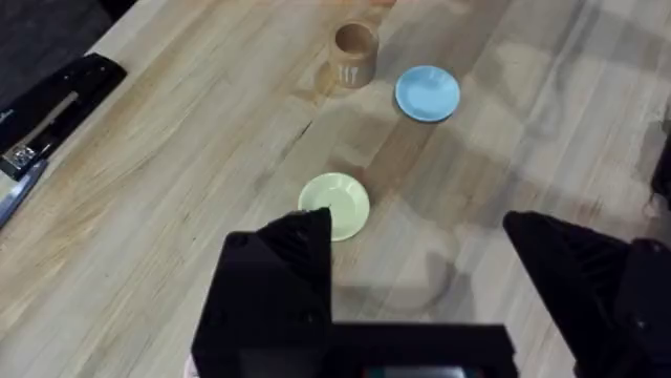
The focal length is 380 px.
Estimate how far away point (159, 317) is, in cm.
39.9
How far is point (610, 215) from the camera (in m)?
0.429
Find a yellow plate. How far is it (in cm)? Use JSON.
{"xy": [333, 192], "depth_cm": 43.7}
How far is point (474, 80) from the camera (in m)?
0.489
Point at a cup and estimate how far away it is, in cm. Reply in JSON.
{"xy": [354, 41], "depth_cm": 47.1}
